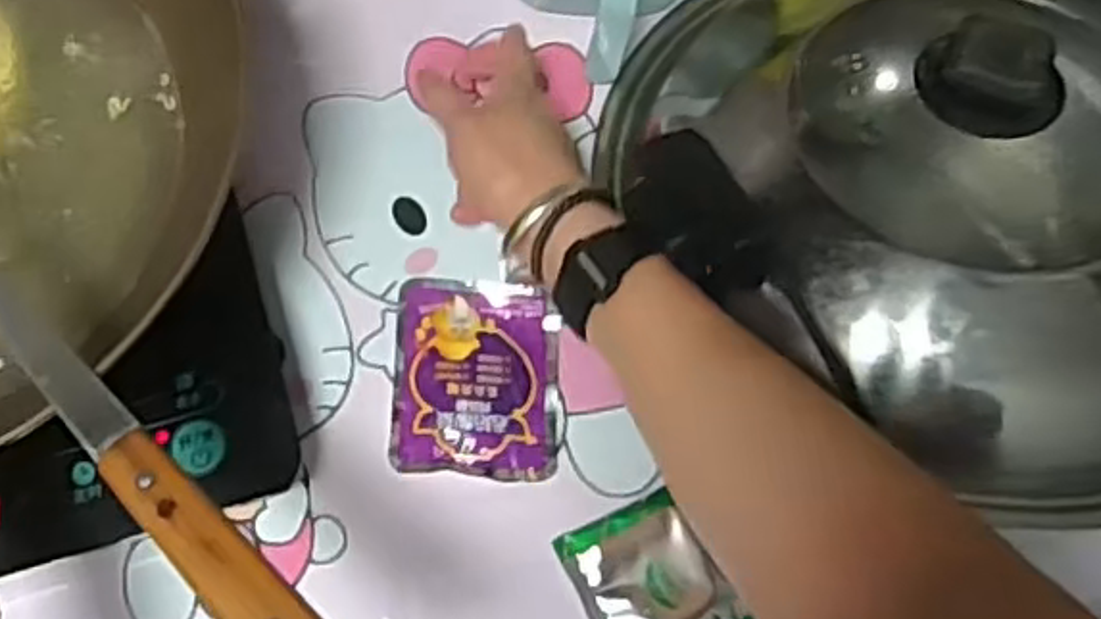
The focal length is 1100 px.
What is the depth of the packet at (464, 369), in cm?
51.8
